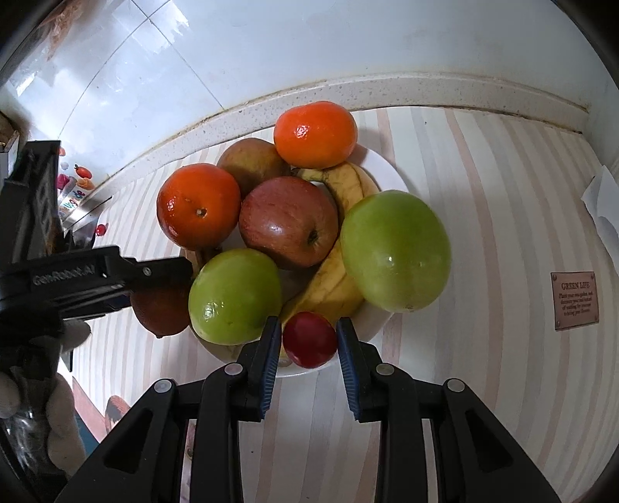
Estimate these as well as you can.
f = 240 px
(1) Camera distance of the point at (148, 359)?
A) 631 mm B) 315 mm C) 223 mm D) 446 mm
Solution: C
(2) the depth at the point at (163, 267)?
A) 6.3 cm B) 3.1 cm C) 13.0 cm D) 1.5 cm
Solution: C
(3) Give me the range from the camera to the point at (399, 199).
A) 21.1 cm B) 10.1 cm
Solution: B
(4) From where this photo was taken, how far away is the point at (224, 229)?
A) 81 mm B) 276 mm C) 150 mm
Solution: C
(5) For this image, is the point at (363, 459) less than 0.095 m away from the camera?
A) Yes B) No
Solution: B
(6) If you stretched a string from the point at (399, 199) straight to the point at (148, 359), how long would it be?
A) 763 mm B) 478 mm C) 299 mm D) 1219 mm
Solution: C
